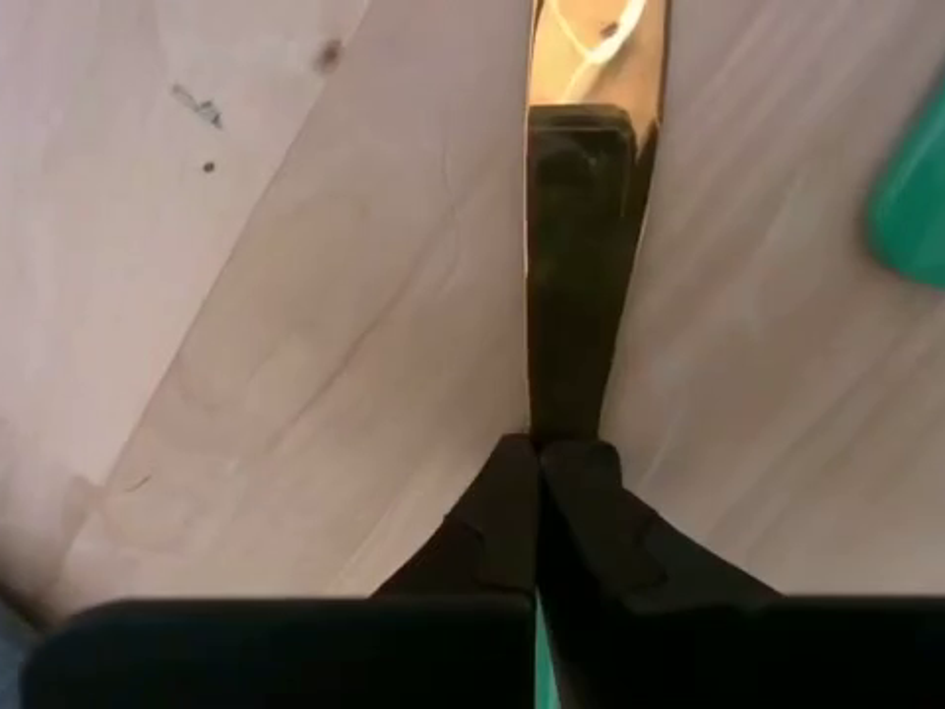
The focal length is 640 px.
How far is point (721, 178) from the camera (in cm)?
9.3
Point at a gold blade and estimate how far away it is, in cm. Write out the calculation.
Position in the image: (599, 38)
Edges: (528, 215), (642, 223)
Size in the image = √((642 − 528)² + (223 − 215)²) = 114 px
Actual size ≈ 1.7 cm
Distance = focal length × actual size ÷ size in the image = 640 × 1.7 ÷ 114 = 9.5 cm
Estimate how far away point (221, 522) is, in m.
0.122
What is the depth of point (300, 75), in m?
0.098
